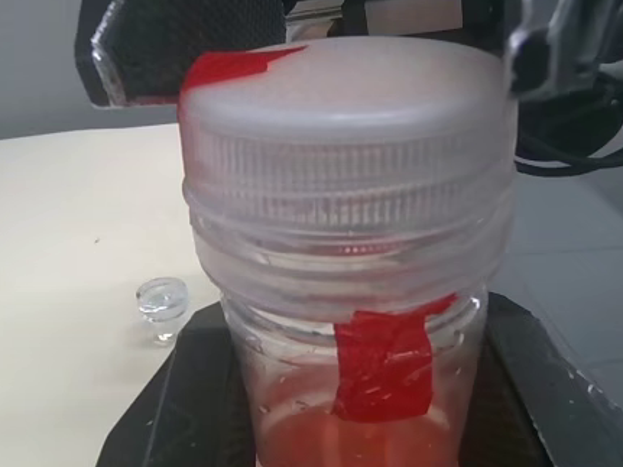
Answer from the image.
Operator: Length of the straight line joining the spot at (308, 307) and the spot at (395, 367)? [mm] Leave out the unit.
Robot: 11
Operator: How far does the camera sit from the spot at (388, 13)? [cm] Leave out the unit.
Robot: 9.7
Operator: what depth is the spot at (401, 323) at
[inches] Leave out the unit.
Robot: 2.3
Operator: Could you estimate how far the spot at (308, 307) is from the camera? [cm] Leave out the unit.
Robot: 6.0
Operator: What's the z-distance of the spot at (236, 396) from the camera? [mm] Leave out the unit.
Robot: 65
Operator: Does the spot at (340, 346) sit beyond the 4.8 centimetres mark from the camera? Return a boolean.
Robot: true
